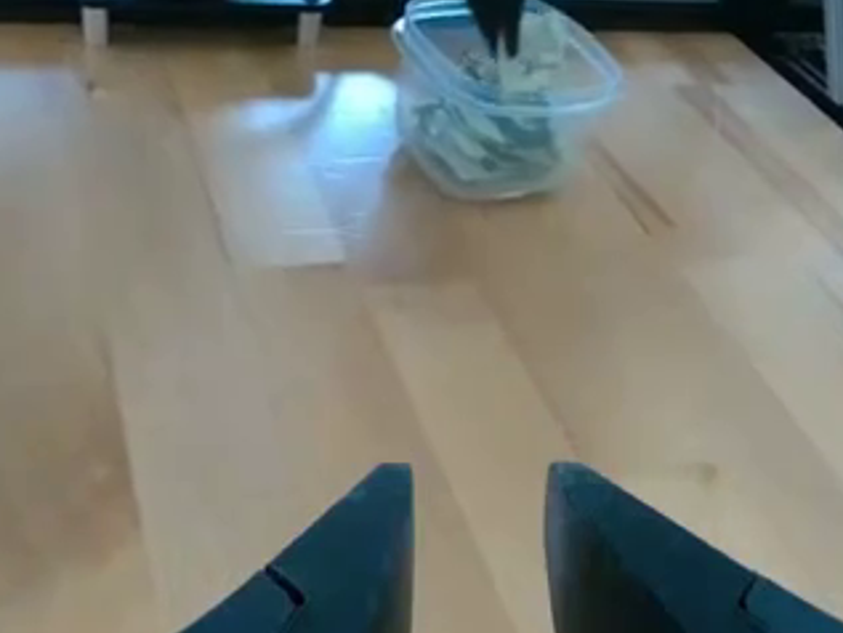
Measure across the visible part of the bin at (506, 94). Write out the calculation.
Actual size: about 9.1 cm
Opposite edges: (397, 95), (615, 95)
Size in the image = 615 - 397 = 218 px
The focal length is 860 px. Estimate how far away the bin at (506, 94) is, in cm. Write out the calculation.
Depth = focal length * actual size / size in the image = 860 * 9.1 / 218 = 35.9 cm
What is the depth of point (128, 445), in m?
0.256
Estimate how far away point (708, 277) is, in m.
0.367
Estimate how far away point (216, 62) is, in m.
0.417
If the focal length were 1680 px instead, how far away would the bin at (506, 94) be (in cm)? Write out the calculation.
Depth = focal length * actual size / size in the image = 1680 * 9.1 / 218 = 70.1 cm
